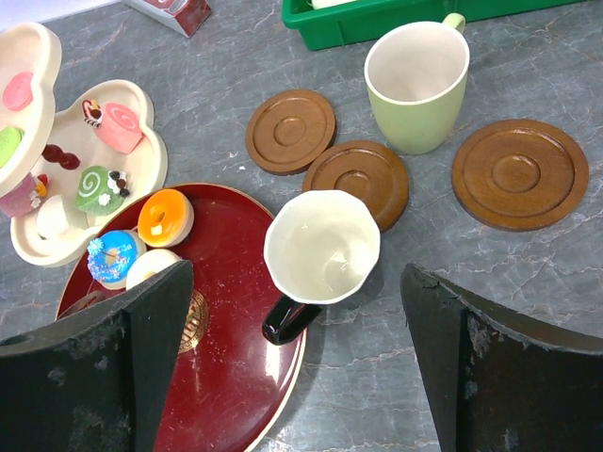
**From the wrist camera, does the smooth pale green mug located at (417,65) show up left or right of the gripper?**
right

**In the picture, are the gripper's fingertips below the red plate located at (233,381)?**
no

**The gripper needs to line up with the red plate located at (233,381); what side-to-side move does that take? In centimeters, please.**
left: 6.2 cm

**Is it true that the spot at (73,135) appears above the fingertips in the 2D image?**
yes

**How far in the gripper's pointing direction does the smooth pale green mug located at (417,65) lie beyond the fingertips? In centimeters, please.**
approx. 24.8 cm

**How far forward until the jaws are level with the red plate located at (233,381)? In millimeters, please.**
approx. 30 mm

